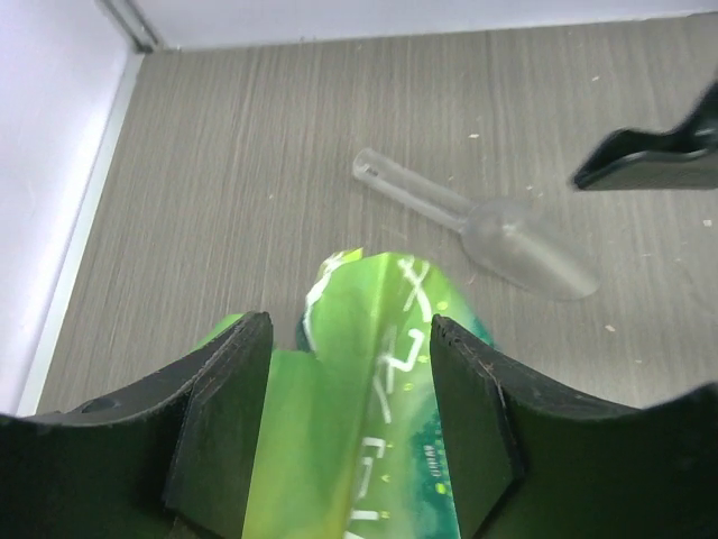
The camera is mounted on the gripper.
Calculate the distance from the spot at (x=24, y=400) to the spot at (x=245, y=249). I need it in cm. about 24.6cm
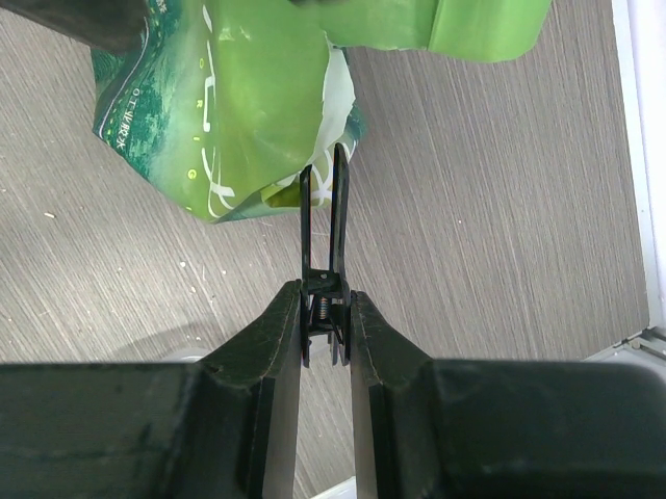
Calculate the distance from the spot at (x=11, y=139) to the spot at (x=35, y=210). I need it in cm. about 4.8cm
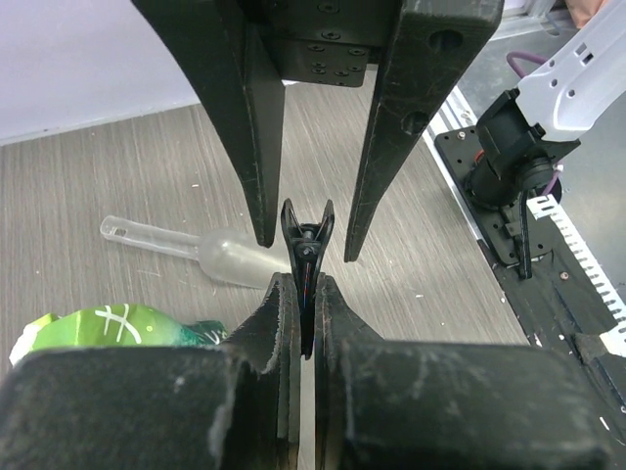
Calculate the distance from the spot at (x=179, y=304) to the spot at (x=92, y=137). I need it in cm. about 27.5cm
